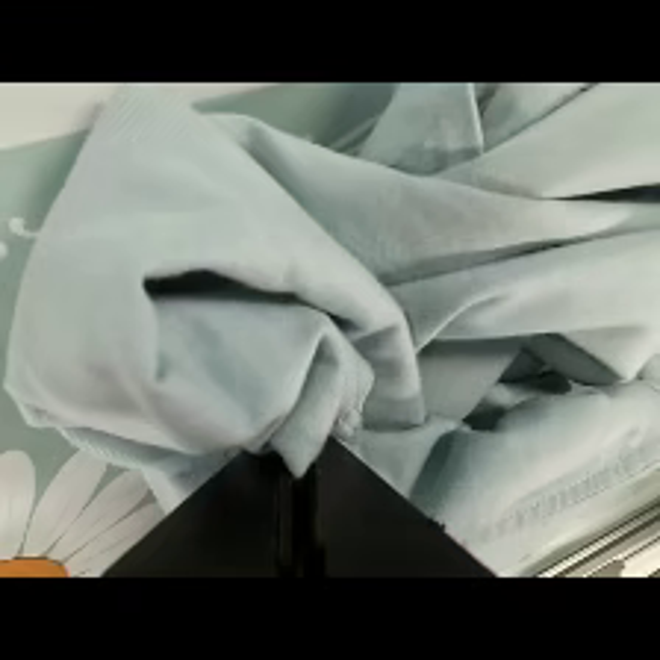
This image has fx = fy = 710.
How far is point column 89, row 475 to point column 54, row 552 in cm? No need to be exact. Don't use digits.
Three centimetres
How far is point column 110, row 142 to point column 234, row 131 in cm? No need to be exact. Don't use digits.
Three centimetres
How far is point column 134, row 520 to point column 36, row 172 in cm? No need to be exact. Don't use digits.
Twelve centimetres
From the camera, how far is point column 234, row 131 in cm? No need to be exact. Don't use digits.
Sixteen centimetres
